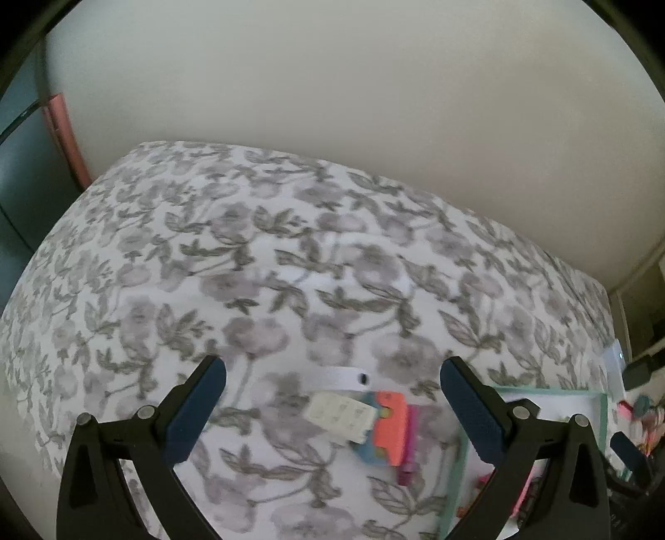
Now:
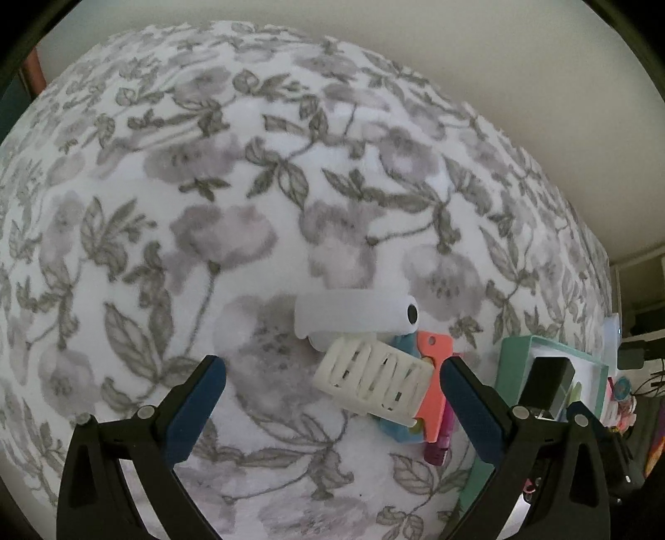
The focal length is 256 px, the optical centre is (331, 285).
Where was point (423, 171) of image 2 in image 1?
[389, 278]
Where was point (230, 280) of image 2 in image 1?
[261, 364]
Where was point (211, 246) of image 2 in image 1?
[249, 343]
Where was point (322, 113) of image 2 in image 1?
[316, 244]
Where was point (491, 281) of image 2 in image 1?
[449, 351]
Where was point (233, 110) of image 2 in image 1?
[255, 246]
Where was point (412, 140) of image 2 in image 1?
[381, 254]
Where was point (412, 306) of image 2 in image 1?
[362, 374]
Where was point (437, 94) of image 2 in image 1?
[409, 199]
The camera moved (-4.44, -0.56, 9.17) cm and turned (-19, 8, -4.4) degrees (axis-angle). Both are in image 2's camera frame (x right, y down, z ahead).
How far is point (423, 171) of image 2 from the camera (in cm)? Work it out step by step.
In image 1: (389, 278)
Lens distortion: too large to triangulate
Depth ~ 18.4 cm
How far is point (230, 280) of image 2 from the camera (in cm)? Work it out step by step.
In image 1: (261, 364)
Lens distortion: small
Corrected for the turn = (261, 364) rotated by (19, -8, 4.4) degrees = (222, 271)
Parallax in y = 271 - 280 = -9 px, too small to triangulate
Depth ~ 13.9 cm
